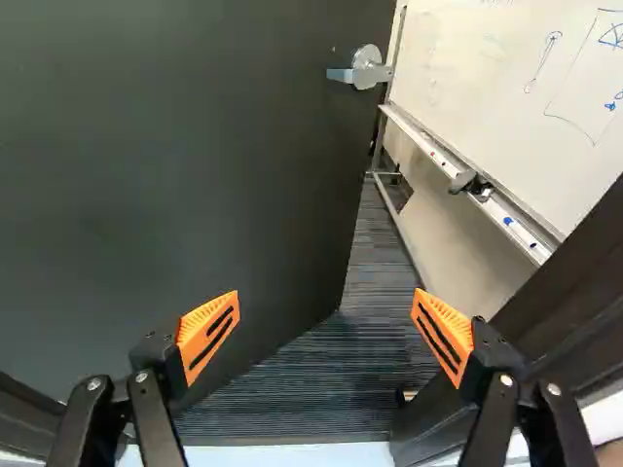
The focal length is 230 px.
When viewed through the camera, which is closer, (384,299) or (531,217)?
(531,217)

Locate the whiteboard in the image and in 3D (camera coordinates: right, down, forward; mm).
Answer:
(468, 57), at (583, -728, 890)

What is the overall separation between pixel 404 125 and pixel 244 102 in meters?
1.242

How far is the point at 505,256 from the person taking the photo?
34.41 inches

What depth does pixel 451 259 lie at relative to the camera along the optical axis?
1.173m

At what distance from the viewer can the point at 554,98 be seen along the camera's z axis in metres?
0.576

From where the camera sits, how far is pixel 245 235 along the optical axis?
0.587 metres

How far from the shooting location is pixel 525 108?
25.71 inches

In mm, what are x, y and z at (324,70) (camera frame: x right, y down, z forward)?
(10, -354, 472)

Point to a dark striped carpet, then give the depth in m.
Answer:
(322, 388), 0.921 m

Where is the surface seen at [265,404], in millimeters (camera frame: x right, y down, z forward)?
(-207, 611, 871)

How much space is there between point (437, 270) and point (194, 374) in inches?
52.88

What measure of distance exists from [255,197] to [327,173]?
213 millimetres

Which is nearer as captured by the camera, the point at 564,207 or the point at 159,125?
the point at 159,125

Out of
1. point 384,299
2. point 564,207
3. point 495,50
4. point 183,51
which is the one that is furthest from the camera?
point 384,299

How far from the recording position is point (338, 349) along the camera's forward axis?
103.8 centimetres

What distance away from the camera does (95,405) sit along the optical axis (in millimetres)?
91

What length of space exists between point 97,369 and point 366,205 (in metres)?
1.794

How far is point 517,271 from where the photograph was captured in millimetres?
823
